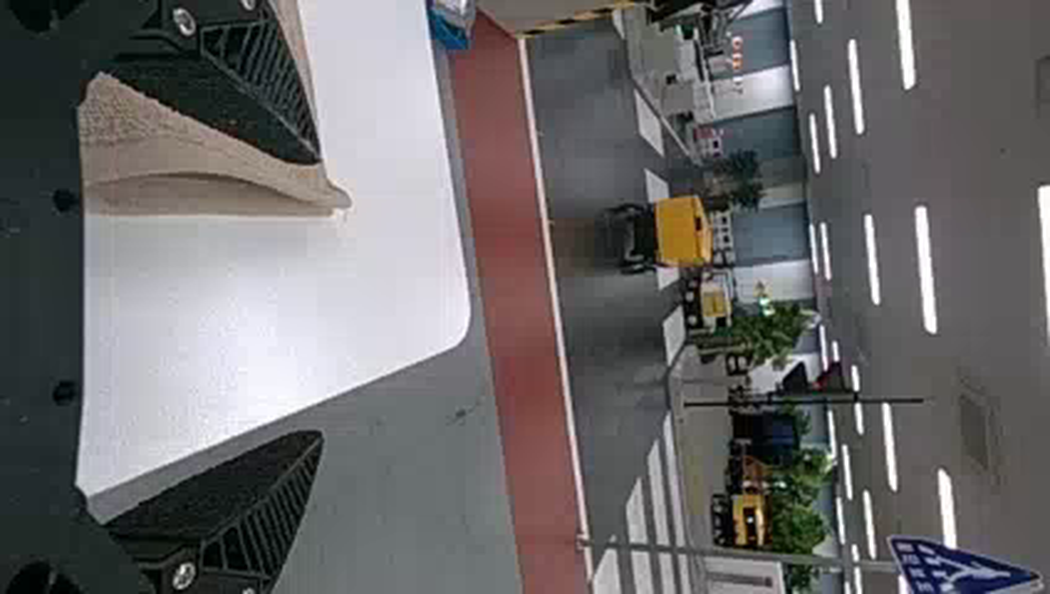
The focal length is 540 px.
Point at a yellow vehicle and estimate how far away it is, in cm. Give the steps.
Position in the image: (669, 241)
Edges: (624, 240), (710, 228)
Size in the image = √((710 − 624)² + (240 − 228)²) = 87 px
Real size ≈ 75.1 cm
Distance = focal length × real size ÷ size in the image = 540 × 75.1 ÷ 87 = 466.1 cm
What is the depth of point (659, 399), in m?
5.84
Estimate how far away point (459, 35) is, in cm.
207.7
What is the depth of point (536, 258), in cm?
287.2
